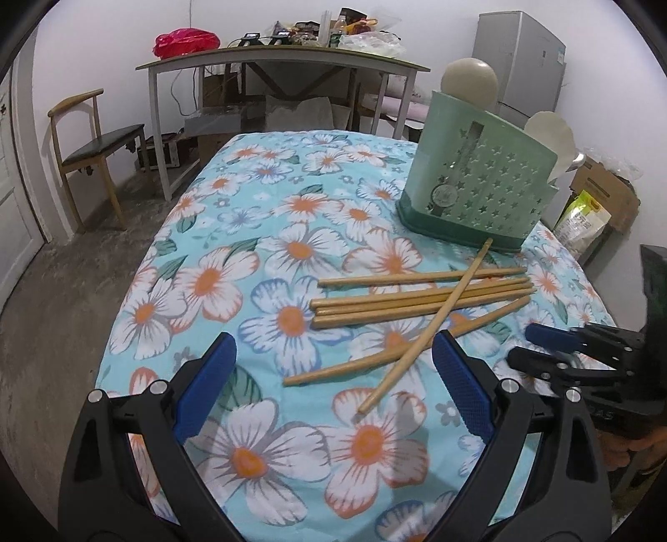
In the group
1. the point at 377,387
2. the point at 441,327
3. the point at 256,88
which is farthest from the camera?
the point at 256,88

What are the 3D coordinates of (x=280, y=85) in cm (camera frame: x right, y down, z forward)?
(-40.0, -132.5, 151.7)

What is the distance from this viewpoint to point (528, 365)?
133 millimetres

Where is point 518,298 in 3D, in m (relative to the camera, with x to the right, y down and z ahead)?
(0.182, 0.033, 0.206)

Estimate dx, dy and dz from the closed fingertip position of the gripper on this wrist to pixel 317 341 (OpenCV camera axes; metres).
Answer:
(-0.010, 0.010, 0.015)

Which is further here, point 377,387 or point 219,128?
point 219,128

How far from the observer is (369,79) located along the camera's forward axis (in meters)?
1.50

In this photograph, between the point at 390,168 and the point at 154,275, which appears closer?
the point at 154,275

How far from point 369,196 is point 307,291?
0.15 m

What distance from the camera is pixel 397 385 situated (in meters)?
0.13

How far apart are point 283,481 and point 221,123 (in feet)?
4.23

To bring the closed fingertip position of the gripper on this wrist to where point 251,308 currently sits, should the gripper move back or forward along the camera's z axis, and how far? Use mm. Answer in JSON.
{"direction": "forward", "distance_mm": 20}

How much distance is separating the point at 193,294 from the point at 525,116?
2.32 m

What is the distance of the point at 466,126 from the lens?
0.17 meters

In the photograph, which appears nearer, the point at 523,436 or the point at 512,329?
the point at 523,436

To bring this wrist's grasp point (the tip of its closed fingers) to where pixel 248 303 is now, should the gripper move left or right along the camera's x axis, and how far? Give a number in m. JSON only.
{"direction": "left", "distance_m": 0.054}

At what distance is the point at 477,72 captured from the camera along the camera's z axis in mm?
143

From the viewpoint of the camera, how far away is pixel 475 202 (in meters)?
0.23

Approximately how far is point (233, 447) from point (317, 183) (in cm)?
26.3

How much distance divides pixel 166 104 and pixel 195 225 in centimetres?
184.8

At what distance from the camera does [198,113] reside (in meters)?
1.01

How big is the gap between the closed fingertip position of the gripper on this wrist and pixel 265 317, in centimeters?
4.6

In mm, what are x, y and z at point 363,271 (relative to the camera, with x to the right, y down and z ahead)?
(21, 4, 191)

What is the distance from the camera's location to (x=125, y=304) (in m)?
0.15

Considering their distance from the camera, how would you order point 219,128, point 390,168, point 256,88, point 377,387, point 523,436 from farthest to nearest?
1. point 256,88
2. point 219,128
3. point 390,168
4. point 377,387
5. point 523,436

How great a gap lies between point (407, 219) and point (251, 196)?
0.17 meters

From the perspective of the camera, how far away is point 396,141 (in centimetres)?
42.8
